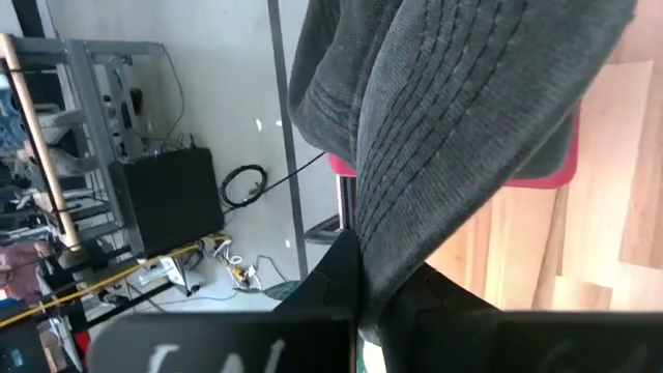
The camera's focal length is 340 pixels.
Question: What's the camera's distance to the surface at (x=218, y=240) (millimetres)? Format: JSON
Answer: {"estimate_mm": 2441}

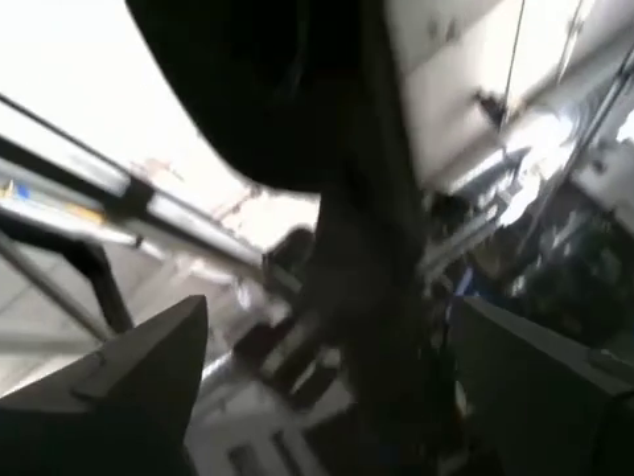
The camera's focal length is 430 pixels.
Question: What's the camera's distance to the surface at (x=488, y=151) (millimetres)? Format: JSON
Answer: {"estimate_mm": 5519}

